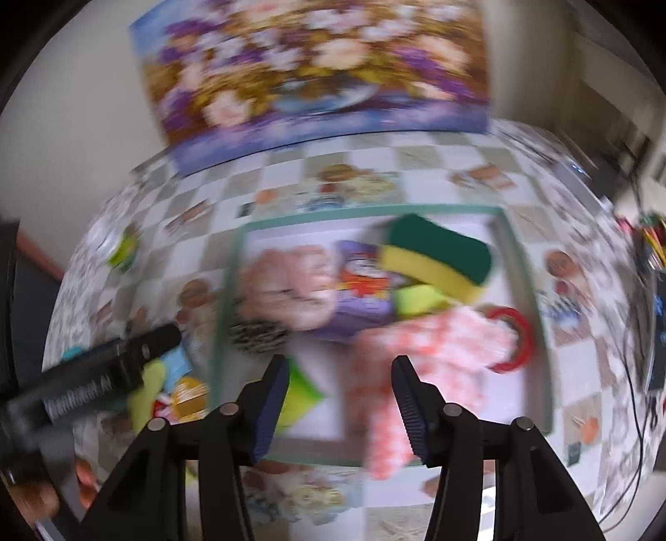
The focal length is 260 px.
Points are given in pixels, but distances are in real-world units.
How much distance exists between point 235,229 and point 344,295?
19.0 centimetres

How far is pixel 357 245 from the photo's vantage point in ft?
0.82

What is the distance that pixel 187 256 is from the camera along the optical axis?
0.31 m

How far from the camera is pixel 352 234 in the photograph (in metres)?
0.27

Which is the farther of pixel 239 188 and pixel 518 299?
pixel 239 188

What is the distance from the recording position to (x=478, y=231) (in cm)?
24.9

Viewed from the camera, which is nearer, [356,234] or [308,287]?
[308,287]

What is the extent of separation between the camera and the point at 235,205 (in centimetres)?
33.5

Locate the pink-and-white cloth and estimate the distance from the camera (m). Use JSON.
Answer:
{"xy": [433, 354], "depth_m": 0.163}

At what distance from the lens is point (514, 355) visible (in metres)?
0.18

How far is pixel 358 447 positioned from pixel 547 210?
371 millimetres

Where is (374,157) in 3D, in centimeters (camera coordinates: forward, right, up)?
(32.8, 5.2, 19.4)

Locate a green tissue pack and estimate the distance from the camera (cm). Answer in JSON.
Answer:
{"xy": [302, 393], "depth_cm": 18.8}

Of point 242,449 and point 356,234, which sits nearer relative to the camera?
point 242,449

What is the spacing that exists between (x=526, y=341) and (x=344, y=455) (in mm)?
187

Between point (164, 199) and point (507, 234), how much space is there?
572mm

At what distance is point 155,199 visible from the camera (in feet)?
1.35

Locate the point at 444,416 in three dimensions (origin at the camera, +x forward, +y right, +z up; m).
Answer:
(0.071, 0.035, -0.040)

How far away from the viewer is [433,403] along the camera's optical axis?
8.0 cm

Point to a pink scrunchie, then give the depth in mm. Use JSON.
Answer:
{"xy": [287, 287], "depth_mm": 200}

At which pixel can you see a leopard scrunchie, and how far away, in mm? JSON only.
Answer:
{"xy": [258, 333], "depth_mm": 216}

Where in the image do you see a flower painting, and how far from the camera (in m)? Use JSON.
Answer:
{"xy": [316, 79], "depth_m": 0.292}

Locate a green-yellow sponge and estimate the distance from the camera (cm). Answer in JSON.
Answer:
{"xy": [437, 258], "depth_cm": 18.7}
